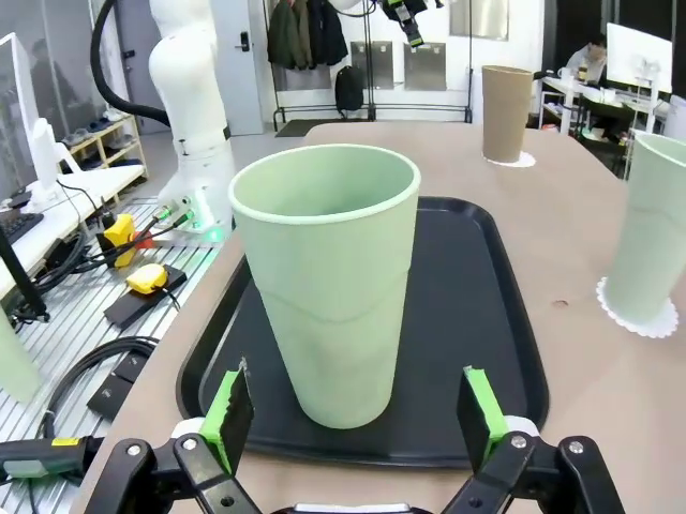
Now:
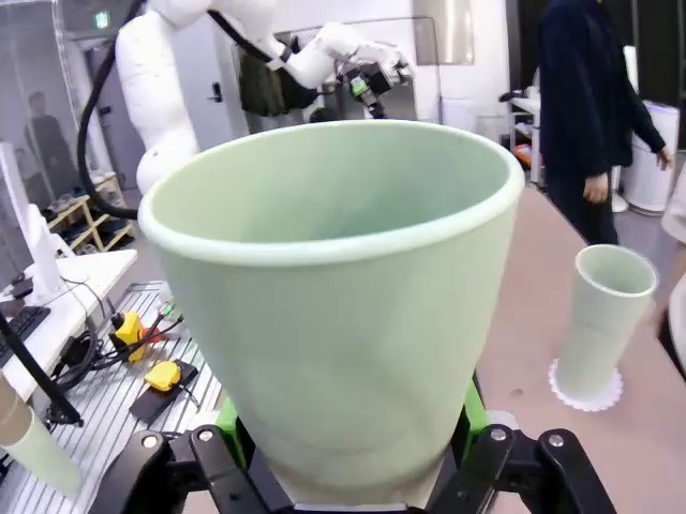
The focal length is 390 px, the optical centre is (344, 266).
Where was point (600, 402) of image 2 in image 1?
[656, 328]
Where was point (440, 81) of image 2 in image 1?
[471, 54]
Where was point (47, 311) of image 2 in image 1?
[40, 216]
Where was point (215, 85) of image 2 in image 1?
[244, 34]
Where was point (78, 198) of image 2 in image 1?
[94, 133]
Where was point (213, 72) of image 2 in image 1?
[243, 20]
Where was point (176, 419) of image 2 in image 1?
[154, 323]
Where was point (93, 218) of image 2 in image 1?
[106, 155]
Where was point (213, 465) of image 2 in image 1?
on the gripper
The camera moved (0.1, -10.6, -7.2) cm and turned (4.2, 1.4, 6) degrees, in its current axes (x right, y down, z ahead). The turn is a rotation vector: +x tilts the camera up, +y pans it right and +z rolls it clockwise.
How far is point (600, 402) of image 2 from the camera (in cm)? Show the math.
In image 1: (656, 328)
Lens distortion: too large to triangulate
Depth ~ 35.5 cm
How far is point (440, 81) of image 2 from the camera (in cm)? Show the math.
In image 1: (471, 54)
Lens distortion: too large to triangulate
Depth ~ 365.4 cm
